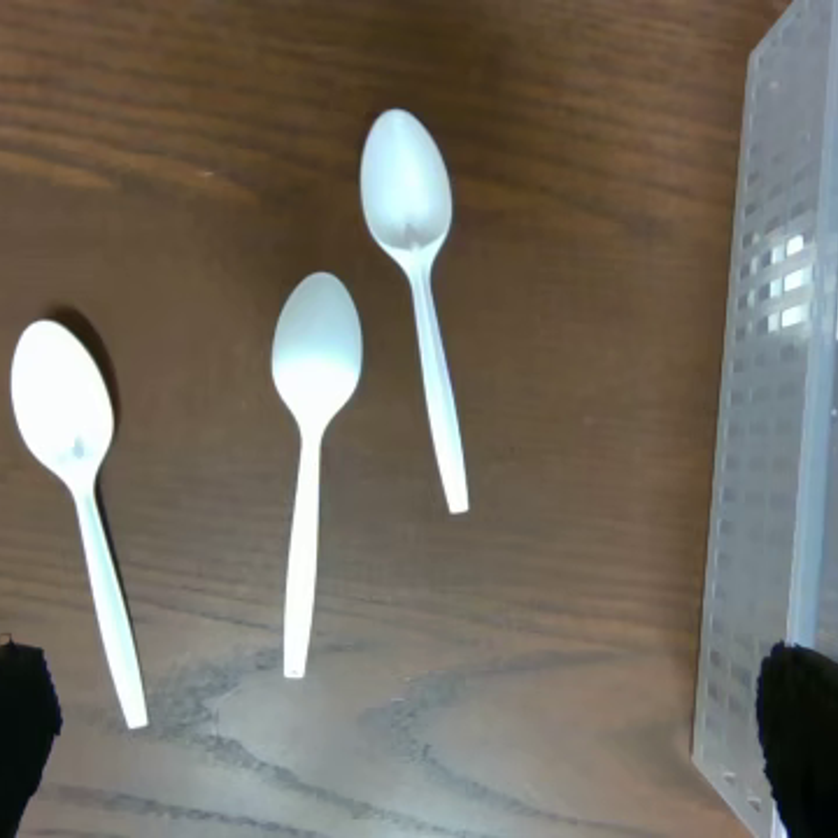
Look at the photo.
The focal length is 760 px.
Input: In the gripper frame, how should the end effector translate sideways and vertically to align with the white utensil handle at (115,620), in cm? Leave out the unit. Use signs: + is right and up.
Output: (-11.5, -13.7)
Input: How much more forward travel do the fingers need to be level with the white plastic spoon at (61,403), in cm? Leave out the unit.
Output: 20.7
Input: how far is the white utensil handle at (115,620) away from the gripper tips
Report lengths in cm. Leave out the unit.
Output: 24.8
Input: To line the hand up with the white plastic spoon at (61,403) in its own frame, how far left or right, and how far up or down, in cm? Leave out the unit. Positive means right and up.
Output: (-13.5, -5.6)
